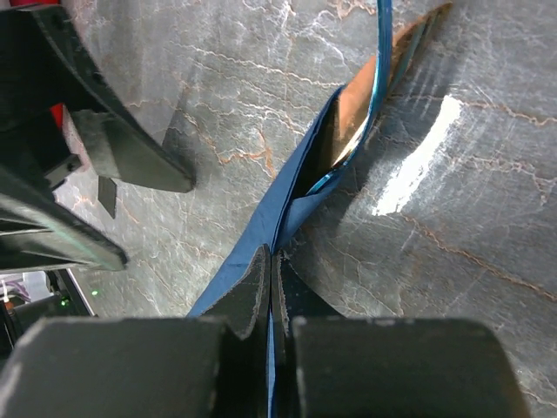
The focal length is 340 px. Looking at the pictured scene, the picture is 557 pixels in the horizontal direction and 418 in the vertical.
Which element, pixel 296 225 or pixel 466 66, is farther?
pixel 296 225

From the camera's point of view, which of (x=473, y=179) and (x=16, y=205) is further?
(x=16, y=205)

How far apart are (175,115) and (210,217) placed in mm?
69

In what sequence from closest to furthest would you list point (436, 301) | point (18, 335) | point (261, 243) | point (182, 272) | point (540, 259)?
point (540, 259), point (436, 301), point (261, 243), point (182, 272), point (18, 335)

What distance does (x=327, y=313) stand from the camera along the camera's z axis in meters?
0.08

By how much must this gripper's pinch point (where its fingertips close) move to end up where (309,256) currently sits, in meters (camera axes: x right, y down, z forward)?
(0.017, 0.001, 0.010)

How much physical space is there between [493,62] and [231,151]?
0.12 meters

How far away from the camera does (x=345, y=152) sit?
0.419 feet

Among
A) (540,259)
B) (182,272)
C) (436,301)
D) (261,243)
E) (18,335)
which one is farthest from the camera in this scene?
(18,335)

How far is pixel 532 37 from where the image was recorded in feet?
0.30

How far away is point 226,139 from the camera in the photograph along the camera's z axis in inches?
7.27

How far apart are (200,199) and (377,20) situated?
13.9 centimetres

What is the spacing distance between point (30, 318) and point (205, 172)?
1.204 ft

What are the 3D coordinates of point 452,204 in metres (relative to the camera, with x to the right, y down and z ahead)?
(0.058, -0.002, 0.112)

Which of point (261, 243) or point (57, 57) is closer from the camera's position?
point (261, 243)

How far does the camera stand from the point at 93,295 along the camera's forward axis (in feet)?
1.33

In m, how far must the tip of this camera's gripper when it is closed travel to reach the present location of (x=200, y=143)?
0.09

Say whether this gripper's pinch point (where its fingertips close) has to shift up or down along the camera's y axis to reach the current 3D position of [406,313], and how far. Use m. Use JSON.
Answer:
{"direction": "down", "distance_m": 0.019}

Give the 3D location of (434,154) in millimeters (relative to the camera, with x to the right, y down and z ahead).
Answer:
(53, -18, 113)

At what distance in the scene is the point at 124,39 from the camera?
24.2cm

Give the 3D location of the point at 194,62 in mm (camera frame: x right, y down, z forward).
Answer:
(-47, -83, 191)

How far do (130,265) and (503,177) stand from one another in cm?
29.7

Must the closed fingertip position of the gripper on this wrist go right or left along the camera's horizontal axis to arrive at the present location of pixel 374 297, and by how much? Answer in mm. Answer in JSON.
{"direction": "right", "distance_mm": 42}

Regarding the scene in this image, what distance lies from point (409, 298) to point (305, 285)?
0.05 m

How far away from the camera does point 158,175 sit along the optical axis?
0.689 feet

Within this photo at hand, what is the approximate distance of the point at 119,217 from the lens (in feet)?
1.01

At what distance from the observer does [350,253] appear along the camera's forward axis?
143 mm
